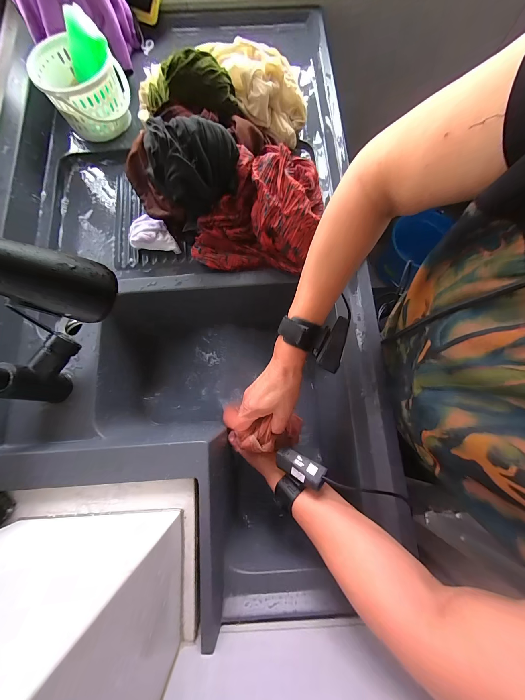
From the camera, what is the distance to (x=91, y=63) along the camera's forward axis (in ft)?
1.45

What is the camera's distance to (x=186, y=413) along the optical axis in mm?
548

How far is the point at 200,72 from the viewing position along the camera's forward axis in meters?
0.39

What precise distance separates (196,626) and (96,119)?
0.81 m

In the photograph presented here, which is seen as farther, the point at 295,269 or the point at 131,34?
the point at 131,34

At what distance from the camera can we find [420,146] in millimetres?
215

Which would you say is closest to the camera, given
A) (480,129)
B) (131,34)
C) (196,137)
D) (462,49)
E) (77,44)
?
(480,129)

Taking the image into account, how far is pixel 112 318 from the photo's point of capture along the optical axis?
0.50 meters

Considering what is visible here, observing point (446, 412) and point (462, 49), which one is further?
point (462, 49)

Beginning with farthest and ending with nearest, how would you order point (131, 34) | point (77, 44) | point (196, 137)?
point (131, 34) → point (77, 44) → point (196, 137)

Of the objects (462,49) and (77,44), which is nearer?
(77,44)

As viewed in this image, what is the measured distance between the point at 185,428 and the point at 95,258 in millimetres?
367

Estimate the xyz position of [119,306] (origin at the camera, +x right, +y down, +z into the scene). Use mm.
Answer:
(-275, -84, 502)

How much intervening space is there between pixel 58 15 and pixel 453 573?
1.15 meters

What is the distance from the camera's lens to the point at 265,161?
39.8 centimetres

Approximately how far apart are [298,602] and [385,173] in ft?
1.68

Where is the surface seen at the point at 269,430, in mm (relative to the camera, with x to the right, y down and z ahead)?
(10, 113, 368)

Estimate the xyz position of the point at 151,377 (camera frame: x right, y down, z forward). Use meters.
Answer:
(-0.245, 0.060, 0.578)

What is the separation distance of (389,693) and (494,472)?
0.836 feet

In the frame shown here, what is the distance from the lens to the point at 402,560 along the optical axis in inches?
10.63

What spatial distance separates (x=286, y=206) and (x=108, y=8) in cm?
53.8

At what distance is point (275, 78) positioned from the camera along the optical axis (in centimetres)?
45.0

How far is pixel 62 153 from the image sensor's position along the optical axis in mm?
511
